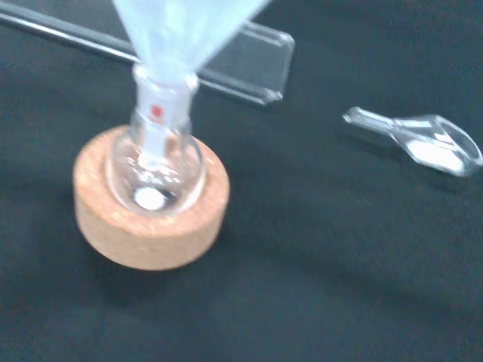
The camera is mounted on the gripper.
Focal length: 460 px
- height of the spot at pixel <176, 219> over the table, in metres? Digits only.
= 0.031
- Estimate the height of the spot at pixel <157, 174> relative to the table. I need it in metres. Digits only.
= 0.047
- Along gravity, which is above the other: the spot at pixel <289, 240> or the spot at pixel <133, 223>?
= spot at pixel <133, 223>
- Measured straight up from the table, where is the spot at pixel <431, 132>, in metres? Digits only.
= 0.021
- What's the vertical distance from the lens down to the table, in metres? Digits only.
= 0.212
